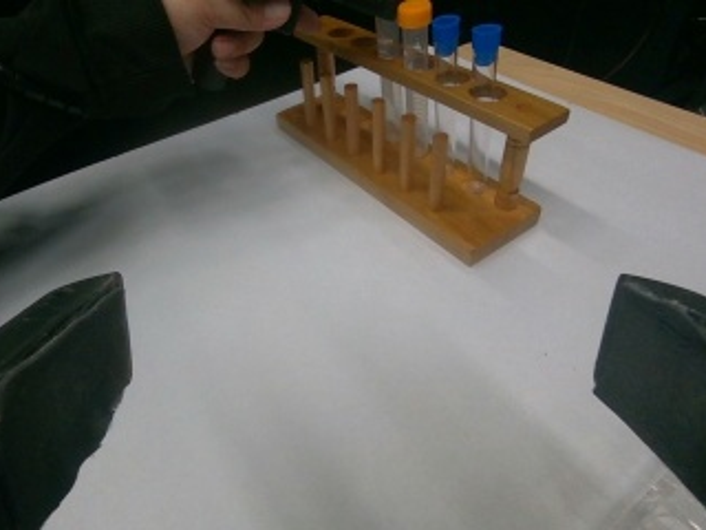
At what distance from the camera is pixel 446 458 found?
0.753ft

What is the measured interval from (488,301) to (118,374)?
0.25 metres

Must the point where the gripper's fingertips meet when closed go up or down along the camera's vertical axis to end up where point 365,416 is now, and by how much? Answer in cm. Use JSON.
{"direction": "down", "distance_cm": 7.0}

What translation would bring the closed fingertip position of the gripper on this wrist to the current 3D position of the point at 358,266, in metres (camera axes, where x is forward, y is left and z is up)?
(0.207, -0.004, 0.006)

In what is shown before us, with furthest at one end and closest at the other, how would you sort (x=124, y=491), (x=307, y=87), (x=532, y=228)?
1. (x=307, y=87)
2. (x=532, y=228)
3. (x=124, y=491)

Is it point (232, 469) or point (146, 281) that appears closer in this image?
point (232, 469)

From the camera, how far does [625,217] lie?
34.6 cm

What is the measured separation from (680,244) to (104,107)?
382mm

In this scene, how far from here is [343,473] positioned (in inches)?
8.83

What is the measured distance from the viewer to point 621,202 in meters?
0.36

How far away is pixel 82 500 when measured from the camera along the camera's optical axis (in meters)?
0.22

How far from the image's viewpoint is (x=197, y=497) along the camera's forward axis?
217mm

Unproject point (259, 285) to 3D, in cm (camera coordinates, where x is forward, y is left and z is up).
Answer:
(31.1, 6.2, -1.4)

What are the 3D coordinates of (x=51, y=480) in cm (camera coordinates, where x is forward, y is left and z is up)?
(6.1, 4.0, -2.9)

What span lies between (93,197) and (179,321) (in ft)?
0.57

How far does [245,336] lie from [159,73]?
0.18 m

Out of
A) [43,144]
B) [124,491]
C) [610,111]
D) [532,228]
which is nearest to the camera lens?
[124,491]

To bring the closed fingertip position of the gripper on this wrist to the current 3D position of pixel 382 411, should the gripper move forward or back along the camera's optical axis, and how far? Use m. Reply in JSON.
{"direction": "forward", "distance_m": 0.134}

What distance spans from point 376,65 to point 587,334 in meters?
0.23

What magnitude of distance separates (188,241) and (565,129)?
0.33 meters

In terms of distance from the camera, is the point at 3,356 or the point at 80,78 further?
the point at 80,78

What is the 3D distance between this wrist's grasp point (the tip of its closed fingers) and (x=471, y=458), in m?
0.15

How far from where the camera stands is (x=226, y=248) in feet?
1.11

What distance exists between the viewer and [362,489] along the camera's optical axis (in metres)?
0.22

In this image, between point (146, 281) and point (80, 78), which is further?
point (146, 281)

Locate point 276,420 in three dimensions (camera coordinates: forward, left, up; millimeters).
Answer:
(244, 39, -80)

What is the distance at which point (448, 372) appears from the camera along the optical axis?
10.32 inches
